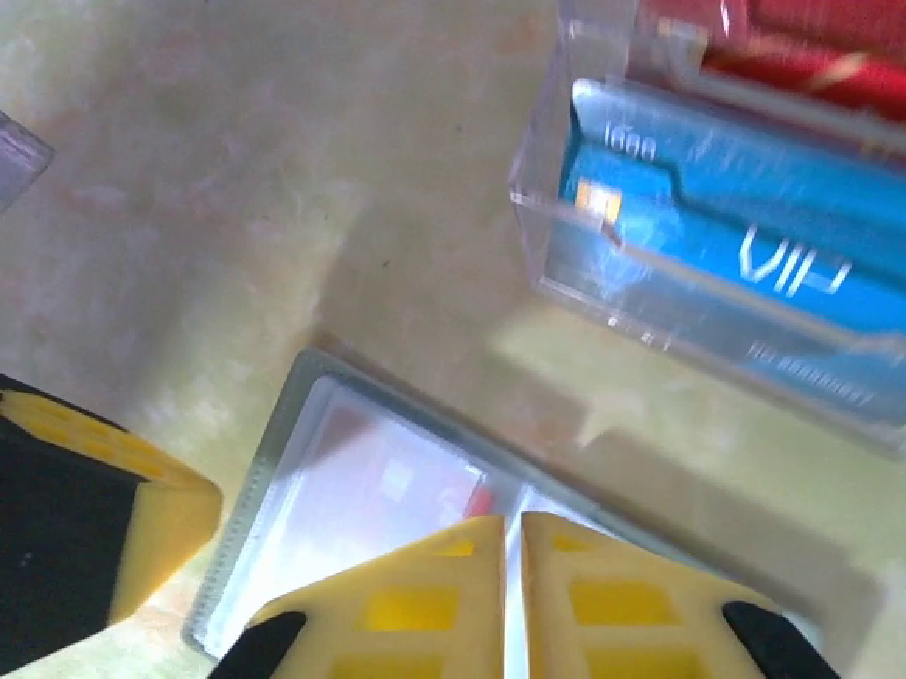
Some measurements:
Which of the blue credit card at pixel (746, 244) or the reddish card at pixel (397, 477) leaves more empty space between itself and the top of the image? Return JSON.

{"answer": "the reddish card"}

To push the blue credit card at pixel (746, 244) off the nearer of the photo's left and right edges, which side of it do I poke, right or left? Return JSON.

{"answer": "left"}

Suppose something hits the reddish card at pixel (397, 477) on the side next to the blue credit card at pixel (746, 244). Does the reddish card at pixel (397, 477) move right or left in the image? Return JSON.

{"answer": "left"}

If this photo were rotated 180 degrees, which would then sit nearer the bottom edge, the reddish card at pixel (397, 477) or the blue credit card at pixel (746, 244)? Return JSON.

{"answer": "the blue credit card"}

